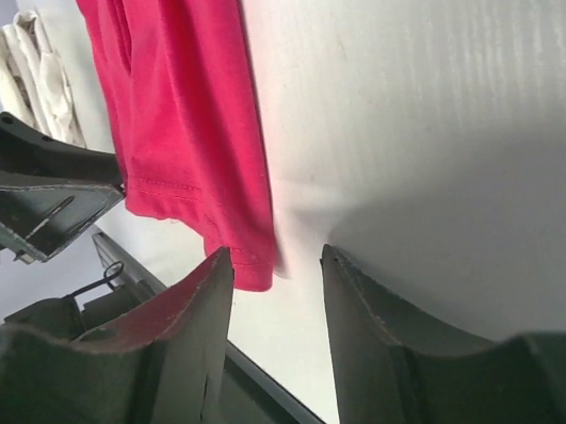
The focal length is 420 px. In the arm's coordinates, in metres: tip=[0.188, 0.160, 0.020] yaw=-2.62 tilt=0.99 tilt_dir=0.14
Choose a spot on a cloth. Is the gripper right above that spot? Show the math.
Cloth: at (159, 4)
Spot straight below the gripper: (313, 238)
Error right in the picture ≈ -0.079 m
Error up in the picture ≈ 0.074 m
Picture right, in the arm's axes = (cos(yaw), sin(yaw)) = (cos(-2.62), sin(-2.62)) = (-0.867, -0.498)
Picture up, in the arm's axes = (-sin(yaw), cos(yaw)) = (0.498, -0.867)
Move = error right × picture right + error up × picture up = -0.079 × (-0.867, -0.498) + 0.074 × (0.498, -0.867) = (0.105, -0.025) m
Target = tip + move = (0.188, 0.160) + (0.105, -0.025) = (0.293, 0.135) m
Length of the move = √(0.105² + (-0.025)²) = 0.108 m
Lined up (within 0.02 m)? 0.108 ≥ 0.02, so no
